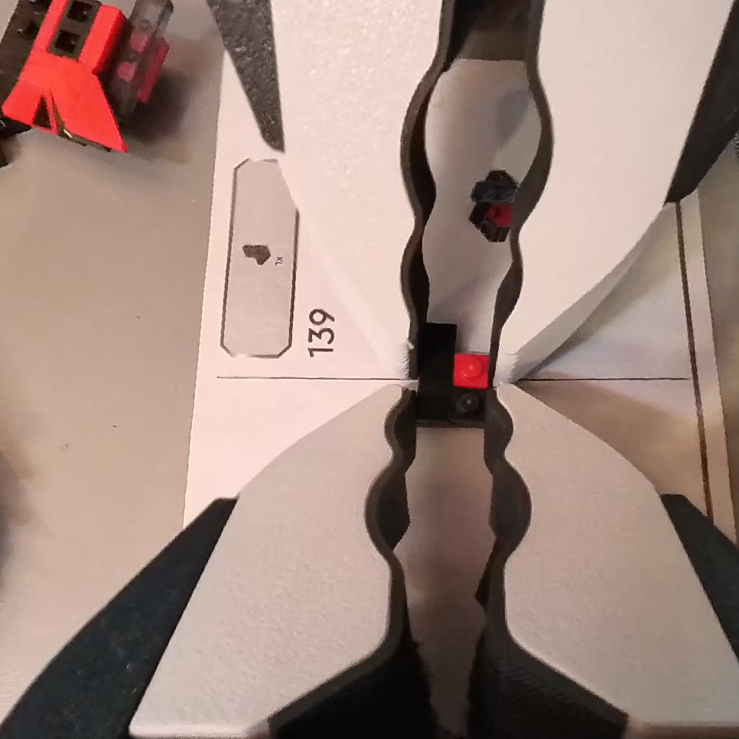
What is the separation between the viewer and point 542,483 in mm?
93

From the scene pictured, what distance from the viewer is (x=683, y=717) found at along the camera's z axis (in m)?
0.057

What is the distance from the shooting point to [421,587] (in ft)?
0.432

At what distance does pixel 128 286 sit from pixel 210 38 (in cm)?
7.7

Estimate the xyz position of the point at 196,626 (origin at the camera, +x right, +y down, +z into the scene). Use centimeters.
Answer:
(-2.0, 3.2, 7.5)

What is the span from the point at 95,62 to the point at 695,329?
0.159 m

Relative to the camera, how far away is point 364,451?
105 mm

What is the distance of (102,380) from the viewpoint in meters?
0.157

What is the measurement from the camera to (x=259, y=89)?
109 millimetres

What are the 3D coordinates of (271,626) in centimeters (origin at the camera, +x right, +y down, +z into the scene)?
(-1.1, 3.2, 7.3)

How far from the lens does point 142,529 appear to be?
5.64 inches

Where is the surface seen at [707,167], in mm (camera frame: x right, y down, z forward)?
(56, -32, 98)

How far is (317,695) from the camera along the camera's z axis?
0.064 metres

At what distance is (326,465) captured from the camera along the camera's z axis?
103mm
